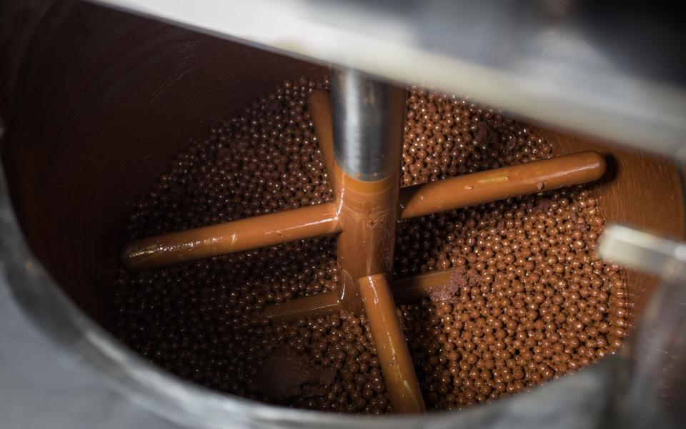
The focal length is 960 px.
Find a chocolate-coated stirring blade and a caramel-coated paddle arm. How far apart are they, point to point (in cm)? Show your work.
Chocolate-coated stirring blade: pixel (366, 217), depth ≈ 70.3 cm
Caramel-coated paddle arm: pixel (231, 237), depth ≈ 72.0 cm
Difference in the image plane ≈ 10.2 cm
Depth difference = 72.0 − 70.3 = 1.7 cm
Straight-line distance = √(difference in the image plane² + depth difference²) = √(10.2² + 1.7²) = 10.3 cm
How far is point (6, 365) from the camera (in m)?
0.504
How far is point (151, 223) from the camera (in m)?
0.873
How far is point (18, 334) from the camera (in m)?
0.508
